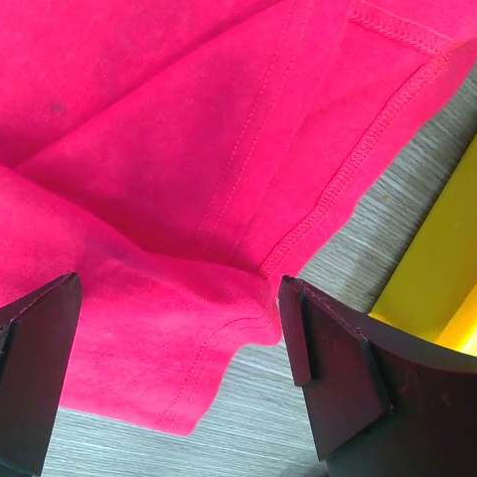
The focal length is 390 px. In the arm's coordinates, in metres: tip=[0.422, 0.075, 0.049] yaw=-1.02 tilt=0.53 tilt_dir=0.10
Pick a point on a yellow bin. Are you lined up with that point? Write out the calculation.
Yellow bin: pixel (443, 293)
Where the gripper would land: (175, 273)
Offset right in the image ≈ 0.124 m
Offset up in the image ≈ -0.019 m
Image right, in the arm's axes = (cos(yaw), sin(yaw)) = (cos(-1.02), sin(-1.02)) = (0.523, -0.852)
Image up, in the arm's axes = (-sin(yaw), cos(yaw)) = (0.852, 0.523)
Move = offset right · image right + offset up · image up = 0.124 · (0.523, -0.852) + (-0.019) · (0.852, 0.523) = (0.049, -0.116) m
New position = tip + move = (0.422, 0.075) + (0.049, -0.116) = (0.471, -0.041) m
Distance to move = √(0.049² + (-0.116)²) = 0.126 m
Lined up (within 0.02 m)? 0.126 ≥ 0.02, so no
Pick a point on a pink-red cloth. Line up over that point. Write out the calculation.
Pink-red cloth: pixel (170, 149)
Where the gripper would land: (175, 273)
Offset right in the image ≈ 0.001 m
Offset up in the image ≈ 0.047 m
Image right, in the arm's axes = (cos(yaw), sin(yaw)) = (cos(-1.02), sin(-1.02)) = (0.523, -0.852)
Image up, in the arm's axes = (-sin(yaw), cos(yaw)) = (0.852, 0.523)
Move = offset right · image right + offset up · image up = 0.001 · (0.523, -0.852) + 0.047 · (0.852, 0.523) = (0.041, 0.024) m
New position = tip + move = (0.422, 0.075) + (0.041, 0.024) = (0.463, 0.099) m
Distance to move = √(0.041² + 0.024²) = 0.048 m
Already lined up (within 0.02 m)? 0.048 ≥ 0.02, so no
